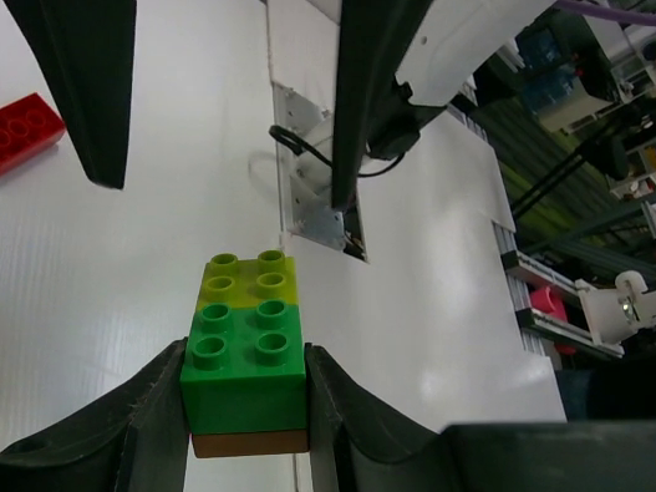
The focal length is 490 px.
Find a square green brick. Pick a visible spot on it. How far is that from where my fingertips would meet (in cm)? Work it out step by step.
Where the fingertips would meet: at (248, 356), depth ≈ 14.9 cm
Square green brick: at (243, 376), depth ≈ 12.0 cm
Ahead = object depth − fingertip depth = 12.0 − 14.9 = -2.9 cm
Right of the fingertips ≈ 0.0 cm
Down from the fingertips ≈ 0.1 cm
Total distance = √(ahead² + right² + down²) = √((-2.9)² + 0.0² + 0.1²) = 2.9 cm
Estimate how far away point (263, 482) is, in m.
0.384
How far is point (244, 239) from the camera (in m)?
0.461
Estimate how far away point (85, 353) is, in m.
0.328
